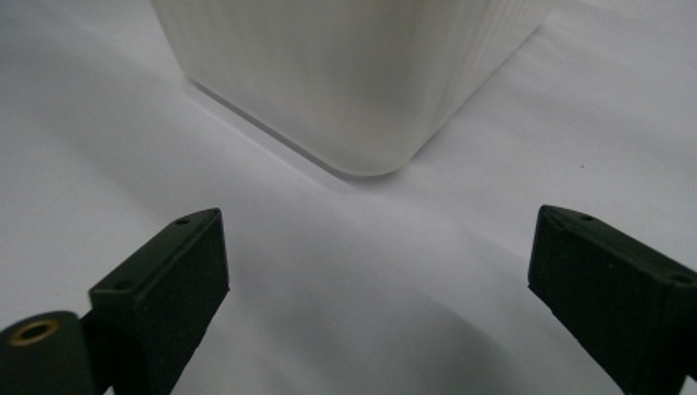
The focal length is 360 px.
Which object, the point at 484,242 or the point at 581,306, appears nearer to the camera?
the point at 581,306

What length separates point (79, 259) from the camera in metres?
0.120

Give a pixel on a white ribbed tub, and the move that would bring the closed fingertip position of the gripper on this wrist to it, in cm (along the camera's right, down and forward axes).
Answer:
(354,74), offset (-0.7, -4.4, -1.0)

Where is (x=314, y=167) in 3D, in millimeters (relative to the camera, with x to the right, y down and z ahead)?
(-14, -13, 152)

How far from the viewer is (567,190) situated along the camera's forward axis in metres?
0.155

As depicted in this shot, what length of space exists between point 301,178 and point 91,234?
0.257 feet

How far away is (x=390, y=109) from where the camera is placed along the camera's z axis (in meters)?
0.111

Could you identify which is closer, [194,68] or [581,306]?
[581,306]

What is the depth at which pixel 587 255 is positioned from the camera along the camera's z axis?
73 mm

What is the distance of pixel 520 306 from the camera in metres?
0.121

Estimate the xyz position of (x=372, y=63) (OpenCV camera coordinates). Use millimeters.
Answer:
(7, -37, 98)

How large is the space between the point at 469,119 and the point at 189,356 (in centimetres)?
15.9

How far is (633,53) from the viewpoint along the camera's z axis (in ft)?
0.768

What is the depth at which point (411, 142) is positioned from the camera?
13.3 cm

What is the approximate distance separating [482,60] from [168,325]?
0.154 meters

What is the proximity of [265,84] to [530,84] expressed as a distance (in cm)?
15.4

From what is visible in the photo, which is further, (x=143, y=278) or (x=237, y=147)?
(x=237, y=147)

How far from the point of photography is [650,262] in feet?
0.207
